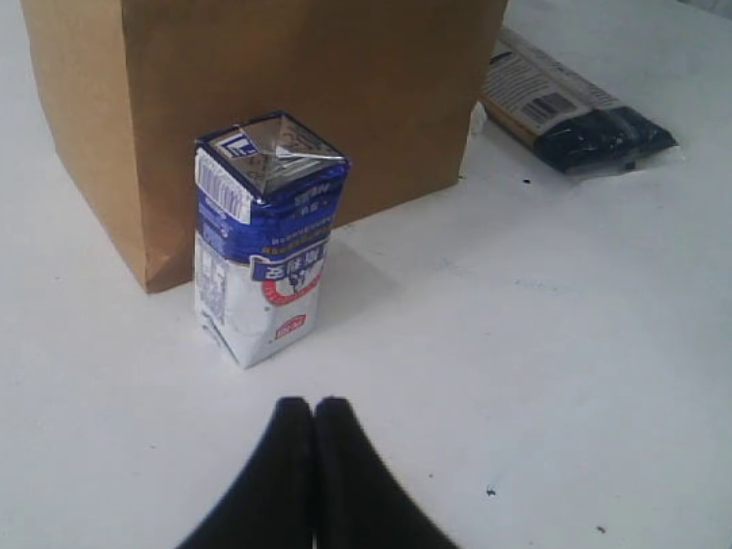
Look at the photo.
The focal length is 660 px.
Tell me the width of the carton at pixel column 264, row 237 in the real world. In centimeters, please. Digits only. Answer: 5.4
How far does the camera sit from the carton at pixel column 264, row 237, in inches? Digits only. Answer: 9.6
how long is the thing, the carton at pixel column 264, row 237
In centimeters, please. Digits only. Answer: 10.8
